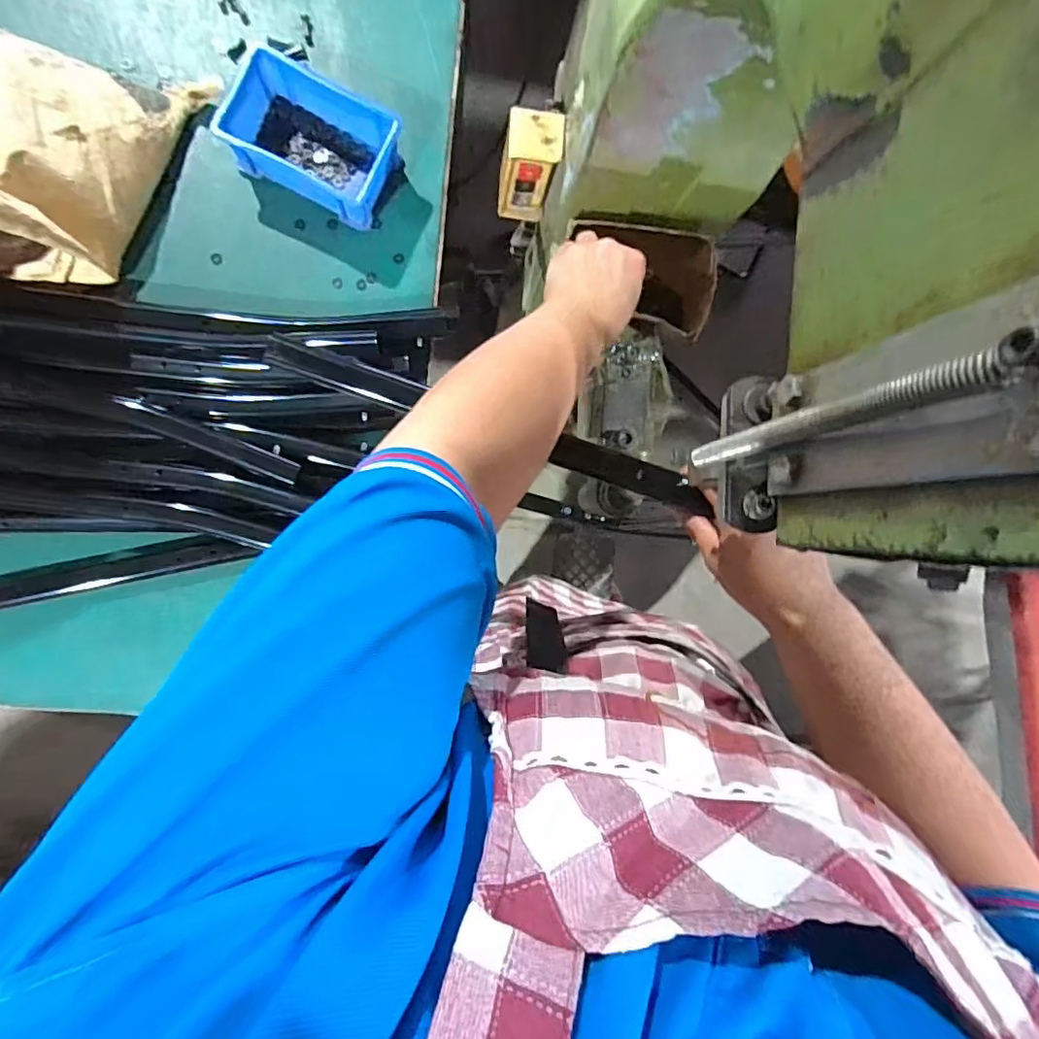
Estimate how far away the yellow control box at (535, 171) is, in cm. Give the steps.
Edge pixels: (540, 110), (519, 222)
True size ≈ 11.2 cm
Size in the image = sqrt((540 - 519)^2 + (222 - 110)^2) = 114 px
Focal length ≈ 570 px
Distance from the camera = focal length * true size / size in the image = 570 * 11.2 / 114 = 56.0 cm
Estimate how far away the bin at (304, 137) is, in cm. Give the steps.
Edge pixels: (227, 94), (389, 180)
True size ≈ 17.5 cm
Size in the image = sqrt((389 - 227)^2 + (180 - 94)^2) = 183 px
Distance from the camera = focal length * true size / size in the image = 570 * 17.5 / 183 = 54.5 cm
